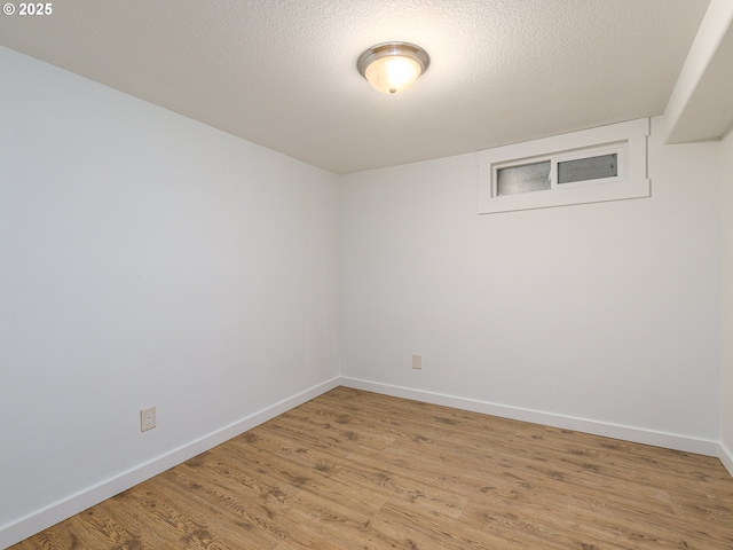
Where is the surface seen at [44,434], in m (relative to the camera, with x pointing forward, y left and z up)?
(1.72, 1.56, -0.78)

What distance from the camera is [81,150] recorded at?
186cm

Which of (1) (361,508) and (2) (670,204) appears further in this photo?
(2) (670,204)

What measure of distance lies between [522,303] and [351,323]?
5.65 ft

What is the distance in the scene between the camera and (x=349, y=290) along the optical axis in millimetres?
3795

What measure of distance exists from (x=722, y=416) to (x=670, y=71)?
6.92ft

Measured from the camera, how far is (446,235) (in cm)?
325

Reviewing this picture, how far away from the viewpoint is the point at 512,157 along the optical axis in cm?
291

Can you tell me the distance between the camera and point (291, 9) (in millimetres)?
1419

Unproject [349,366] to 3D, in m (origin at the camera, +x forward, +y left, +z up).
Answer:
(3.79, 0.18, -0.98)

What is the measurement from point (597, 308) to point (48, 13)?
11.4ft

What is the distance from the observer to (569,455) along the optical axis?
7.64 feet

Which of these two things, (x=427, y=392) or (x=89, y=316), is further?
(x=427, y=392)

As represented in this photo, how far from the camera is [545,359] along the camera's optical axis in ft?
9.23

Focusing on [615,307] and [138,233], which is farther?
[615,307]

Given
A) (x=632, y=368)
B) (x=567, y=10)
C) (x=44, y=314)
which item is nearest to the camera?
(x=567, y=10)

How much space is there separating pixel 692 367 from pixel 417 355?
1.98m

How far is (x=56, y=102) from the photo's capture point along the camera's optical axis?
69.7 inches

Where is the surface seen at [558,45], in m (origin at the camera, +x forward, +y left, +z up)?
(1.64, -0.89, 1.06)

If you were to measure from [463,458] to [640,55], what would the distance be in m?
2.43

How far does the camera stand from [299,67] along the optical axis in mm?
1806

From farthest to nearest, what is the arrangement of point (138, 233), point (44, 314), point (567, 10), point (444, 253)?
point (444, 253), point (138, 233), point (44, 314), point (567, 10)

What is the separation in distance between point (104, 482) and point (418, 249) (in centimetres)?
278
